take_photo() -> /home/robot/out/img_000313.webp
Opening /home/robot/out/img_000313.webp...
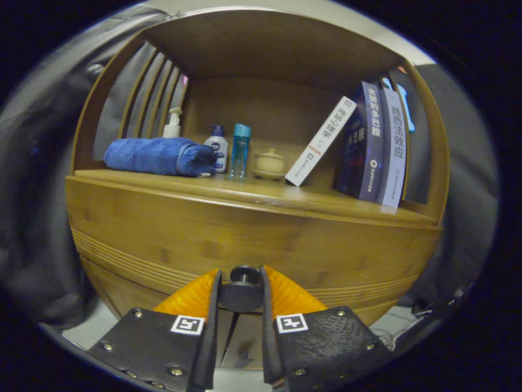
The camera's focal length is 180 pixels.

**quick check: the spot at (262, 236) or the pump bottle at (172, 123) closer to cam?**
the spot at (262, 236)

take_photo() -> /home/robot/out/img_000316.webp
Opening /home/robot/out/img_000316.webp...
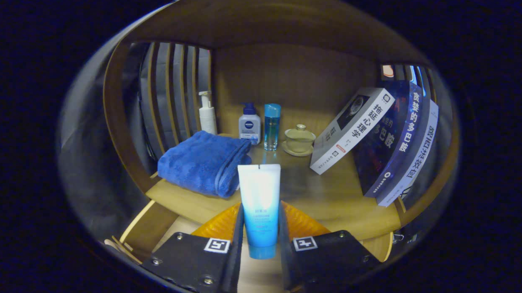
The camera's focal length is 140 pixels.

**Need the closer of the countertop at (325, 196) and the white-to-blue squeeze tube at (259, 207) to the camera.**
the white-to-blue squeeze tube

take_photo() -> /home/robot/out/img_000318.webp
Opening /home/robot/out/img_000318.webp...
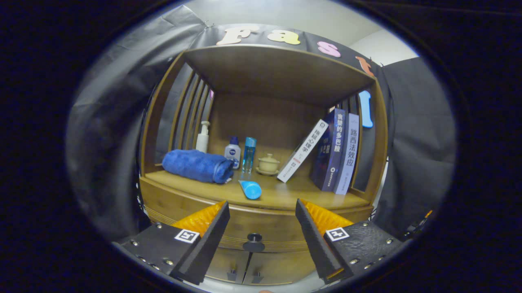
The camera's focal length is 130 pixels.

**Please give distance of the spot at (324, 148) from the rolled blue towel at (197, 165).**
about 359 millimeters

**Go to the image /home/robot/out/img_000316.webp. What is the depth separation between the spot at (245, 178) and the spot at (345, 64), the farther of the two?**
about 141 millimeters

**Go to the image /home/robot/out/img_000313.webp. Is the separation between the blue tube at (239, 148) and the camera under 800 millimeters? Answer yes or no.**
yes

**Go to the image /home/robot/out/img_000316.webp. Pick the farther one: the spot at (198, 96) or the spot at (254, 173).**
the spot at (198, 96)

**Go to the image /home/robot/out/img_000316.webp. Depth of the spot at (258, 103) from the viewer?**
about 390 millimeters

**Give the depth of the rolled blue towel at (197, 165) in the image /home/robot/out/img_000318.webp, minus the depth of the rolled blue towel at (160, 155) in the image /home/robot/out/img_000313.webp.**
67 millimeters

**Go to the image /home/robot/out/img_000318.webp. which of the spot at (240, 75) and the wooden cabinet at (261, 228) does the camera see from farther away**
the spot at (240, 75)

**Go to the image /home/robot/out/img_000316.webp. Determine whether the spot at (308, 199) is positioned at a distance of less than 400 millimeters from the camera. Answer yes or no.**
yes

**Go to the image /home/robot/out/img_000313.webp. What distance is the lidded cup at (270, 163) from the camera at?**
about 379 millimeters

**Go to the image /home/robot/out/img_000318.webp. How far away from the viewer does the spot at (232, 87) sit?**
about 460 millimeters

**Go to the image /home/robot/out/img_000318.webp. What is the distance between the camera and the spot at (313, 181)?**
about 434 millimeters

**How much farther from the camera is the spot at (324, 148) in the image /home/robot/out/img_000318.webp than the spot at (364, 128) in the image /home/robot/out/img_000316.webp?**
198 millimeters

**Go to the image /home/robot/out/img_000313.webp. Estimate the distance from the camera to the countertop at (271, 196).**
about 159 millimeters

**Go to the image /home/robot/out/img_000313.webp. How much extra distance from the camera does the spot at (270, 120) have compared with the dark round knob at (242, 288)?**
about 354 millimeters

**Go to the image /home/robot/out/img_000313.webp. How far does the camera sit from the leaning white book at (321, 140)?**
about 307 millimeters

